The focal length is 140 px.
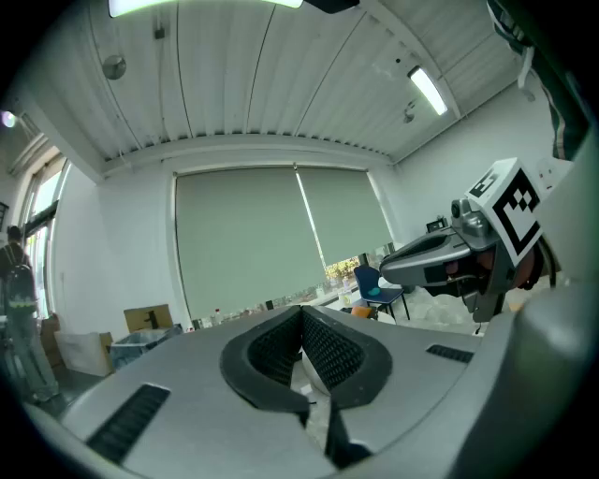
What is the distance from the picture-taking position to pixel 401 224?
2.740 metres

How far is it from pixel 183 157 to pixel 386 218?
388.7 cm

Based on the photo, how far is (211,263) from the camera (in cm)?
148.7

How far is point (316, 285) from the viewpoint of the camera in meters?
2.119

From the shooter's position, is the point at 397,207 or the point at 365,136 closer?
the point at 365,136

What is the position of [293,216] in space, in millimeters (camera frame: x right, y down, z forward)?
(-95, -288, 2046)

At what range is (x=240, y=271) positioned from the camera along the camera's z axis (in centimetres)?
159.1

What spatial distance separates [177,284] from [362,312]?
6.716 ft

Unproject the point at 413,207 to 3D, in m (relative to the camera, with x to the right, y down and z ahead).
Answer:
(3.101, -0.794, 3.213)

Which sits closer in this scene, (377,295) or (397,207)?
(377,295)

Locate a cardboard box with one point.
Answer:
[144, 317]

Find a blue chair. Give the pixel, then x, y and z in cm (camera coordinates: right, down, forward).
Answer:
(374, 285), at (110.4, 73.4, 187.2)

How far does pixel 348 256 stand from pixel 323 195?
1.118 metres

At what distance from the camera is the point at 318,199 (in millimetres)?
2301

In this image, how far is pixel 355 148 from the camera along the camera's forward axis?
8.661ft

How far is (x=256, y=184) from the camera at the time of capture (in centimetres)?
194.8

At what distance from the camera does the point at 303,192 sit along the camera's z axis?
2.222m

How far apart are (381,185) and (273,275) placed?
300.0 centimetres

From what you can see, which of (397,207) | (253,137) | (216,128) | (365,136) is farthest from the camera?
(397,207)
